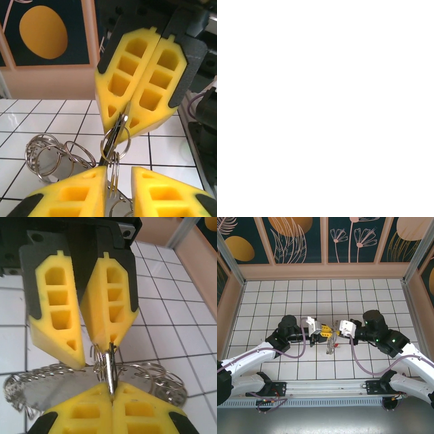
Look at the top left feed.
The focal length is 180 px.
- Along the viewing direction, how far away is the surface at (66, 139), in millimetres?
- 499 millimetres.
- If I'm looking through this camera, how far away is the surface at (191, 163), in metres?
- 0.392 metres.
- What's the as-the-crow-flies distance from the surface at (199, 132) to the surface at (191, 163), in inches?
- 4.1 inches.
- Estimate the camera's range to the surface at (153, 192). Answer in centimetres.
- 6.9 centimetres.
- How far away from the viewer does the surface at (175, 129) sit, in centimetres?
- 49.4 centimetres.
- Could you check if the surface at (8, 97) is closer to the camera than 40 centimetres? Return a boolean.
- False
